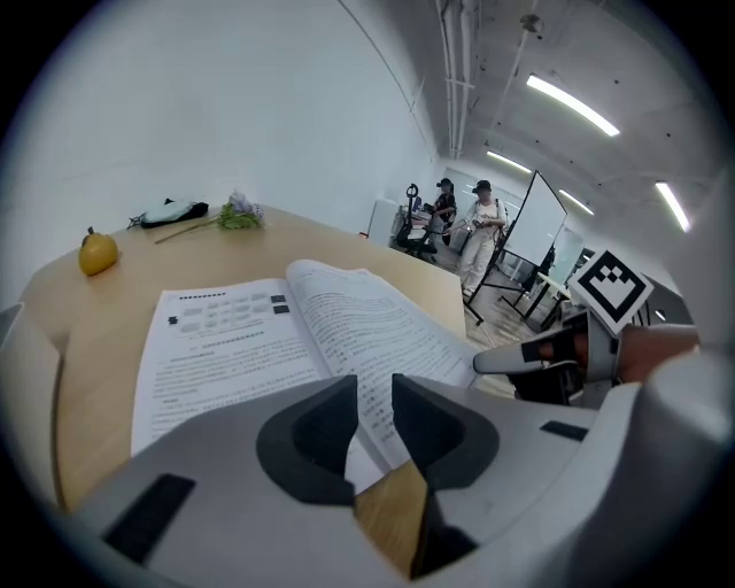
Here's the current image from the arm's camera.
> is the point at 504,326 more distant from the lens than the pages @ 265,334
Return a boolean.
True
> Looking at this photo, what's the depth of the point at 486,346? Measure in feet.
4.9
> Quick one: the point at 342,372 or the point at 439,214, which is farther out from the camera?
point at 439,214
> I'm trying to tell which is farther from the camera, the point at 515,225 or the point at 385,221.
point at 385,221
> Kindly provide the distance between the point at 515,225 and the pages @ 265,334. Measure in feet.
6.9
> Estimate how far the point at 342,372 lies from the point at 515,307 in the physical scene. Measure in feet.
10.5
